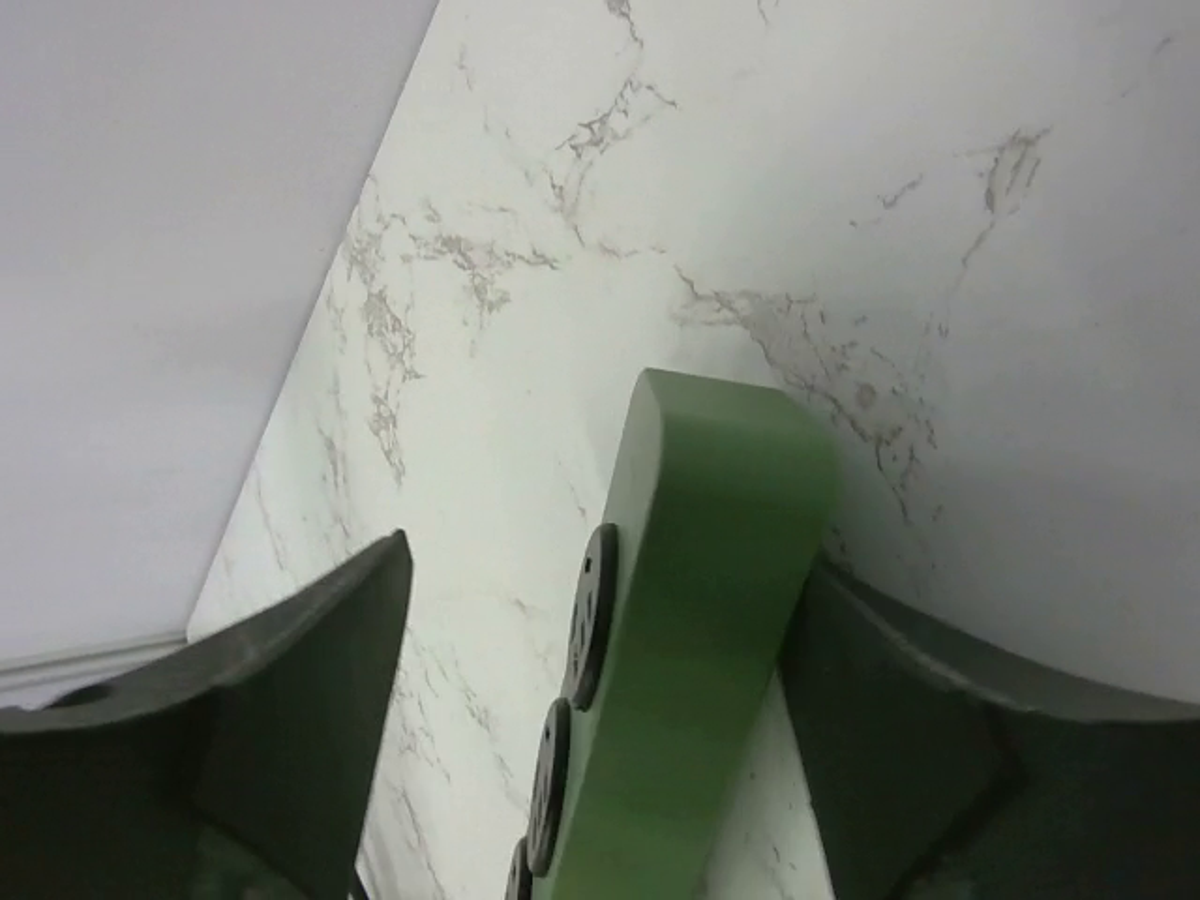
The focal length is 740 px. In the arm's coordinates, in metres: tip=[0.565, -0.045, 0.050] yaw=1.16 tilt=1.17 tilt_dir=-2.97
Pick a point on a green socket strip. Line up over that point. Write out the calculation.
Green socket strip: at (702, 552)
Going straight down, the gripper lands at: (587, 554)
Gap right in the picture ≈ 0.038 m
Gap up in the picture ≈ 0.005 m
Picture right, in the arm's axes = (cos(yaw), sin(yaw)) = (cos(1.16), sin(1.16)) = (0.399, 0.917)
Picture up, in the arm's axes = (-sin(yaw), cos(yaw)) = (-0.917, 0.399)
Move = gap right × picture right + gap up × picture up = 0.038 × (0.399, 0.917) + 0.005 × (-0.917, 0.399) = (0.011, 0.037) m
Target = tip + move = (0.565, -0.045) + (0.011, 0.037) = (0.576, -0.008) m
Distance to move = √(0.011² + 0.037²) = 0.039 m
Lined up before moving (within 0.02 m)? 0.039 ≥ 0.02, so no
